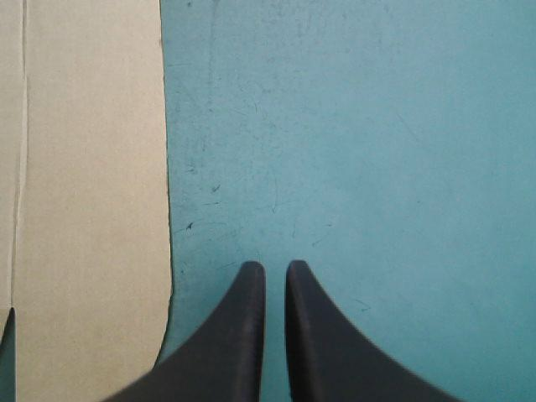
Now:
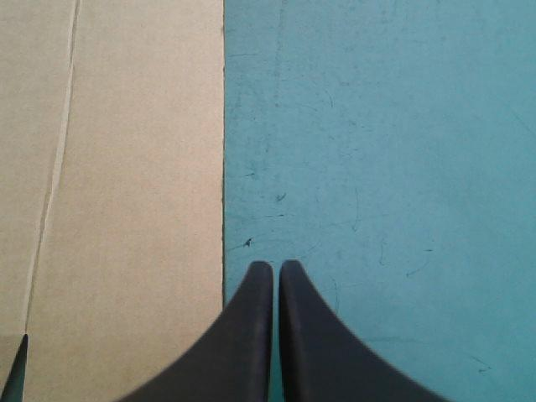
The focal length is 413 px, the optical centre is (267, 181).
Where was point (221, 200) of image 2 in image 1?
[166, 192]
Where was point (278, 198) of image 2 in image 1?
[213, 189]
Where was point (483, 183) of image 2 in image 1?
[371, 171]
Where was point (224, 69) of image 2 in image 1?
[164, 78]
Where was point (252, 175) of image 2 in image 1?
[192, 171]
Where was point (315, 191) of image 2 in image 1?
[243, 183]
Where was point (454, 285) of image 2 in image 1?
[346, 251]
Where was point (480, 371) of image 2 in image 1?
[361, 311]
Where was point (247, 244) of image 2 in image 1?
[189, 227]
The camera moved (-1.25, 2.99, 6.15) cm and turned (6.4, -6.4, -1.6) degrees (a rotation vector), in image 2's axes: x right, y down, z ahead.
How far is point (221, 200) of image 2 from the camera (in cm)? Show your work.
Same point in image 1: (166, 192)
Lens distortion: small
Without the rotation = (166, 192) rotated by (-6.4, 6.4, 1.6) degrees = (212, 236)
Disparity in y = 236 − 200 = 36 px
Pixels from centre = 236 − 181 = 55 px
Depth = (focal length × move down − pixels from centre × move ahead) / disparity = (413 × 2.99 − 55 × 6.15) / 36 = (1234.87 − 338.25) / 36 = 896.62 / 36 = 24.9 cm
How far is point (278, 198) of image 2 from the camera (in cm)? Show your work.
Same point in image 1: (213, 189)
Lens distortion: small
Without the rotation = (213, 189) rotated by (-6.4, 6.4, 1.6) degrees = (258, 234)
Disparity in y = 234 − 198 = 36 px
Pixels from centre = 234 − 181 = 53 px
Depth = (focal length × move down − pixels from centre × move ahead) / disparity = (413 × 2.99 − 53 × 6.15) / 36 = (1234.87 − 325.95) / 36 = 908.92 / 36 = 25.2 cm
